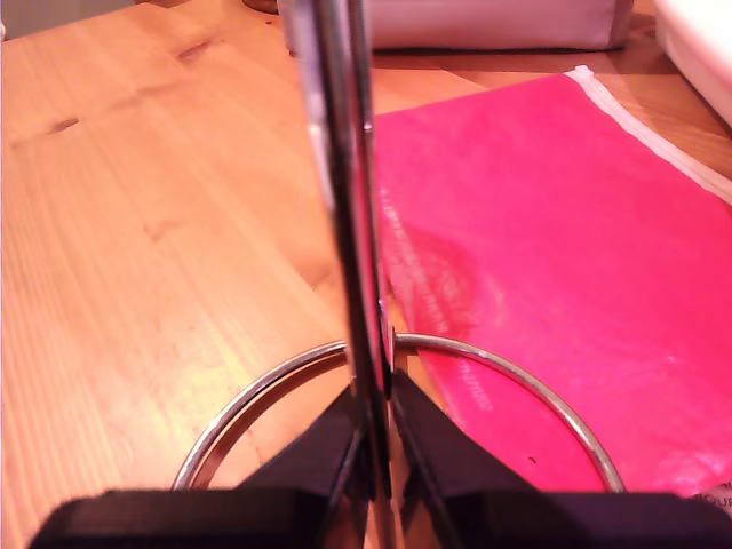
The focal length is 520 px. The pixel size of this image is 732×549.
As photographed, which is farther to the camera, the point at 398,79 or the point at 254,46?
the point at 254,46

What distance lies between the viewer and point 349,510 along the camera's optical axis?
9.0cm

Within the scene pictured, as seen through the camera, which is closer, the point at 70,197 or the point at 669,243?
the point at 669,243

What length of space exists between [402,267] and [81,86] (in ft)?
1.113

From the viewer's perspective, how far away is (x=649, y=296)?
7.99 inches

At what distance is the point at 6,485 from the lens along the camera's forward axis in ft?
0.572

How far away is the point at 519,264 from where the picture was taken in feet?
0.732

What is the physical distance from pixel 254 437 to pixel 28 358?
11.0 centimetres

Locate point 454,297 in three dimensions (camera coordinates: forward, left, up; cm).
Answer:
(21.4, -3.3, -0.9)

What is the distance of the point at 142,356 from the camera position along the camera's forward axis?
209 millimetres

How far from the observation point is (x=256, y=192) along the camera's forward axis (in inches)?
11.21

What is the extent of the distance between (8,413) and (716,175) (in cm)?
32.6

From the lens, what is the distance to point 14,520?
165 millimetres

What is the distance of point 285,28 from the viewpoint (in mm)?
424

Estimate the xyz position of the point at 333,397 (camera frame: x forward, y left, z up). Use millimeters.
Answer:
(188, 15, -44)

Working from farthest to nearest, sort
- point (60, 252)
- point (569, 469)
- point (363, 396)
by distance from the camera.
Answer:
1. point (60, 252)
2. point (569, 469)
3. point (363, 396)

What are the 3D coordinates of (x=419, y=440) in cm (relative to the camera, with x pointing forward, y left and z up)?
(9.3, -0.8, -2.9)

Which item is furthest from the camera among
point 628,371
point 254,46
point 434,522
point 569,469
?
point 254,46

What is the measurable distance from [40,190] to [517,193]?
0.273 meters

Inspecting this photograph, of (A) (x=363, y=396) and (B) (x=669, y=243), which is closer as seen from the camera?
(A) (x=363, y=396)

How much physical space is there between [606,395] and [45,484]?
0.626ft

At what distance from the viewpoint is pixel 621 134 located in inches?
11.28

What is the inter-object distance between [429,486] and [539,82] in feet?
1.026
